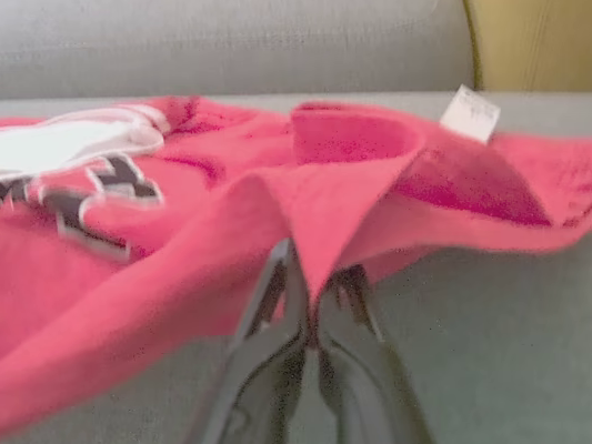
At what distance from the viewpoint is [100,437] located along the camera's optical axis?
202 mm

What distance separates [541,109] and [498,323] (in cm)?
17.7

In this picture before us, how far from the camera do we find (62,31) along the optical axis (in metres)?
0.53

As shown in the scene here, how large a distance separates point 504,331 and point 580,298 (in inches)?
1.47

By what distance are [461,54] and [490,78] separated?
3.6cm

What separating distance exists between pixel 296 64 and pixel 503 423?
1.249 ft

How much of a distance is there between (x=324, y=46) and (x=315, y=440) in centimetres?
38.3

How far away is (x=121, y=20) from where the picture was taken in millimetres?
520

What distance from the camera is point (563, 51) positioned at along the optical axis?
429 millimetres

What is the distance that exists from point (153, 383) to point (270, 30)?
0.37m

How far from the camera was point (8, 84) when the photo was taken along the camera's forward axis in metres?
0.54

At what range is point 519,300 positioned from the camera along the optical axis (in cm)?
22.5

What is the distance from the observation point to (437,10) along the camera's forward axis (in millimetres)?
511

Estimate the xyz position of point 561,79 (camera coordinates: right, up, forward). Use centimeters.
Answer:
(22.0, 11.8, 44.5)

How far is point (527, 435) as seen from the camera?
0.615 ft

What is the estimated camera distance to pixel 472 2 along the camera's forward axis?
0.55 meters

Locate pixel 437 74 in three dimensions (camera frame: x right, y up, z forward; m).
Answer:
(0.133, 0.139, 0.512)

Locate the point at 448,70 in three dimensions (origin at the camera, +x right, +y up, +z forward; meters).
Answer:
(0.144, 0.144, 0.515)
